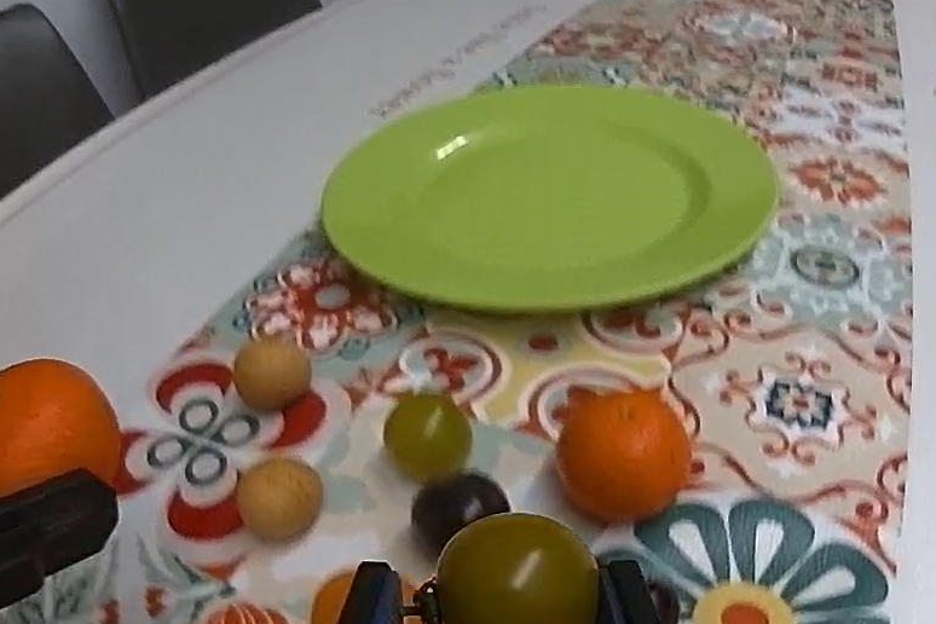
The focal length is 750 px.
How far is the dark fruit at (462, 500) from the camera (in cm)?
21.4
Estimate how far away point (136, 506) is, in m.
0.244
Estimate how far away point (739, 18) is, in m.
0.594
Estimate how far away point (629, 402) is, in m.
0.214
